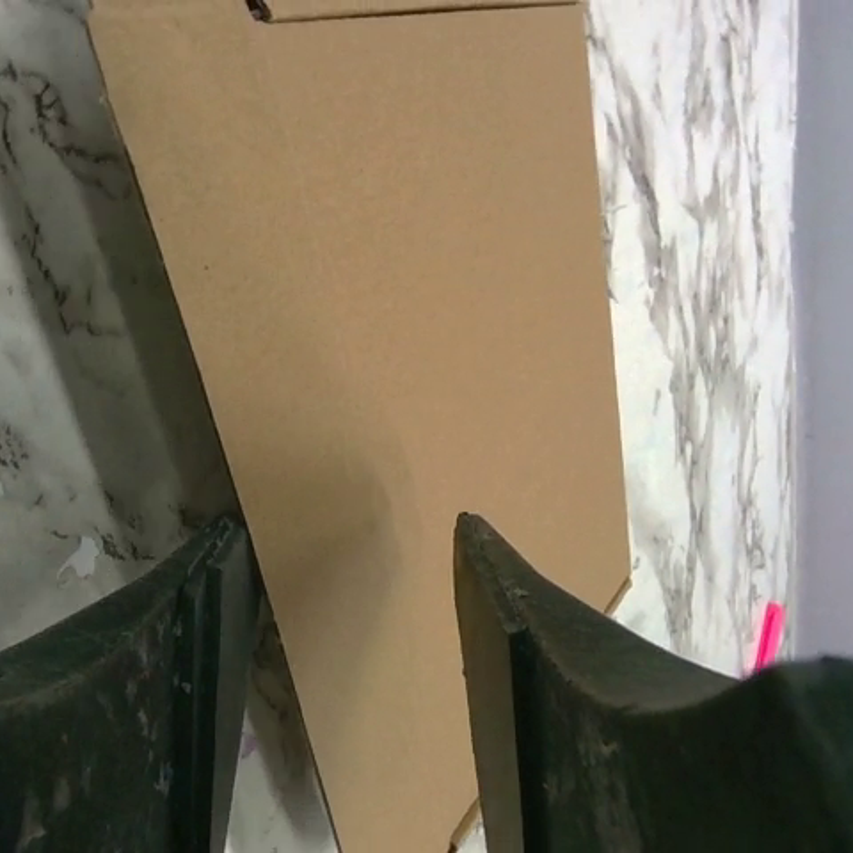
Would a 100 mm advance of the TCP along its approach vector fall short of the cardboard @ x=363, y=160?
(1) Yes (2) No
(2) No
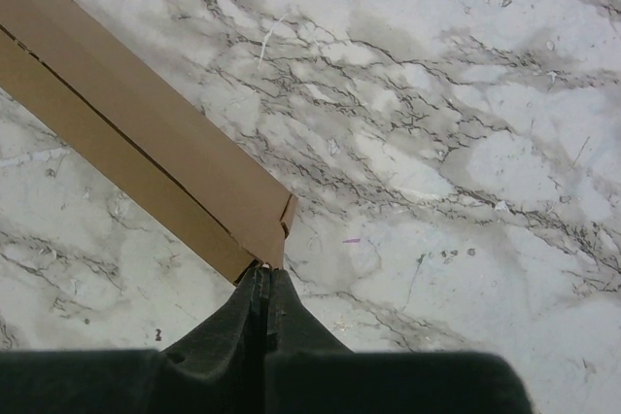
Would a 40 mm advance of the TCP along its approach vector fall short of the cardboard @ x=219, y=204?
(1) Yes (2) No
(2) No
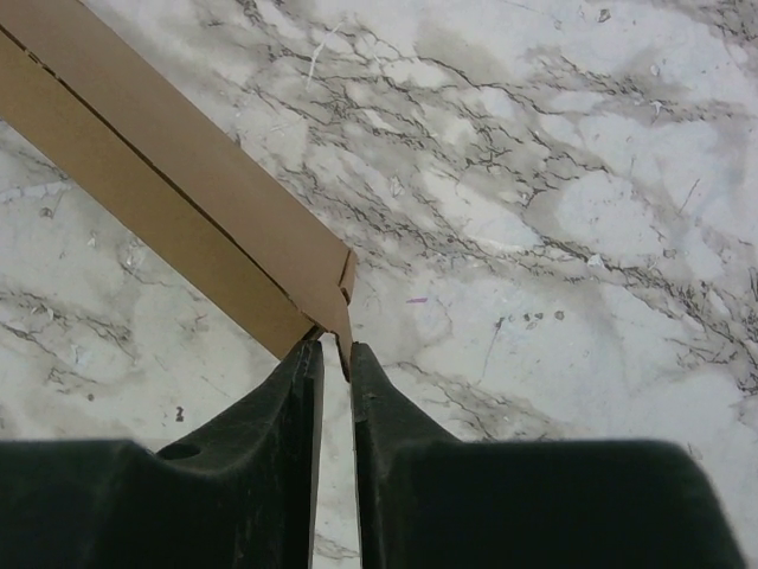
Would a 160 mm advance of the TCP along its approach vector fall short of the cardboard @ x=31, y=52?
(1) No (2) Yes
(1) No
